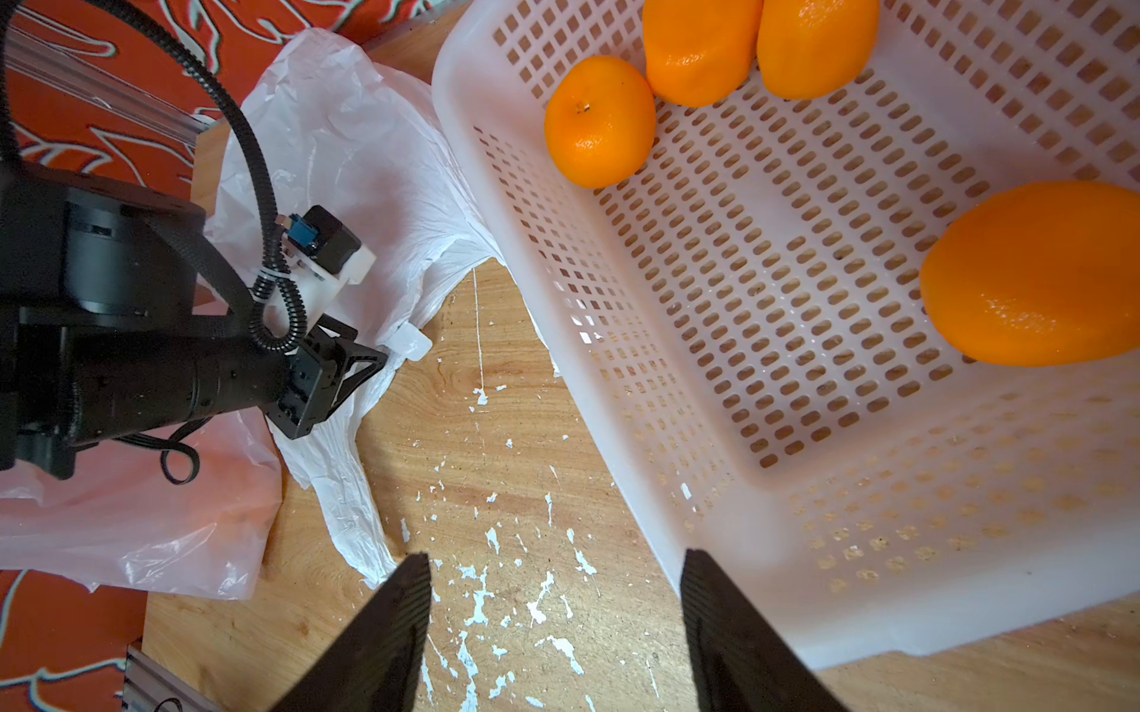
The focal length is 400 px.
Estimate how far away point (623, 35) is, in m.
0.279
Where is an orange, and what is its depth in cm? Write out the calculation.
Location: (1031, 270)
Edge pixels: (1030, 184), (1030, 365)
Size in the image = 365 − 184 = 181 px
Real size ≈ 7.2 cm
Distance = focal length × real size ÷ size in the image = 400 × 7.2 ÷ 181 = 15.9 cm
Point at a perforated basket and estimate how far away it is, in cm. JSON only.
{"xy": [888, 431], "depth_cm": 21.5}
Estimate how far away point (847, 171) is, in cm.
23.7
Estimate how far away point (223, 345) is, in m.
0.258
